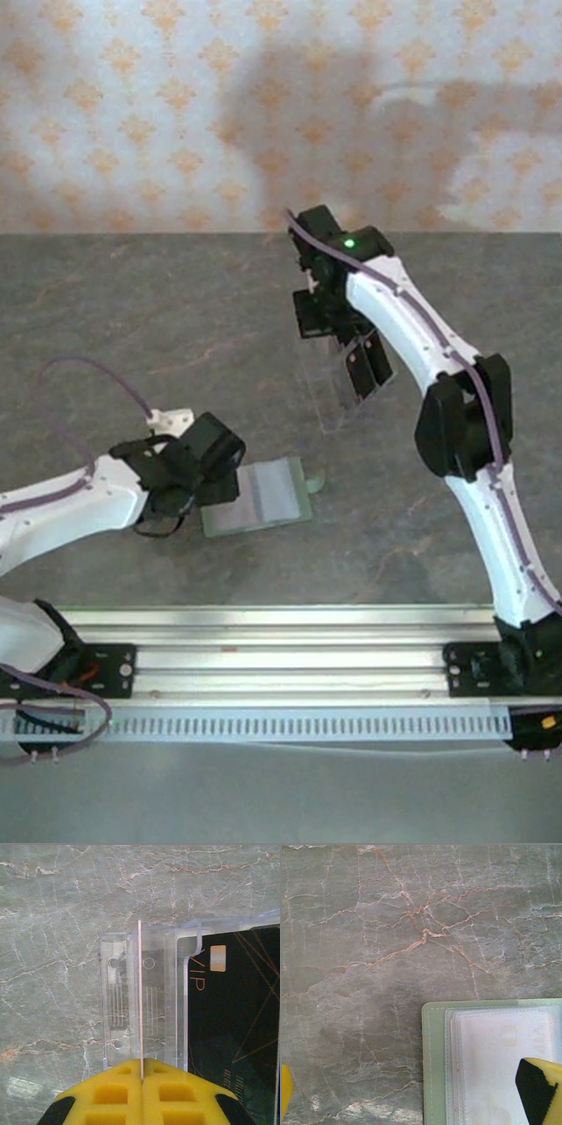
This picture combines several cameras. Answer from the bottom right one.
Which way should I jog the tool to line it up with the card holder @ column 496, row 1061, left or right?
right

